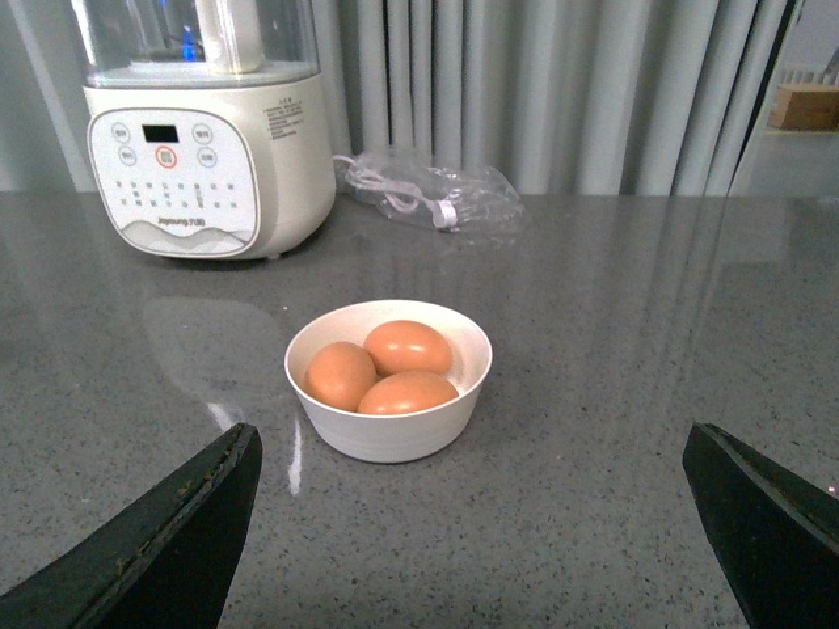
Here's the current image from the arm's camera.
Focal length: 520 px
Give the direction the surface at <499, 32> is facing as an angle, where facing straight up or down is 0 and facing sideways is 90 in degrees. 87°
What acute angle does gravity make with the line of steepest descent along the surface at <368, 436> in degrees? 16°
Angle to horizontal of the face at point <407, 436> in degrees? 74°
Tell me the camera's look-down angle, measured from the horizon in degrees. 29°
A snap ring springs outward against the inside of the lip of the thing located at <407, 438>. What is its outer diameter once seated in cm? 11.1 cm
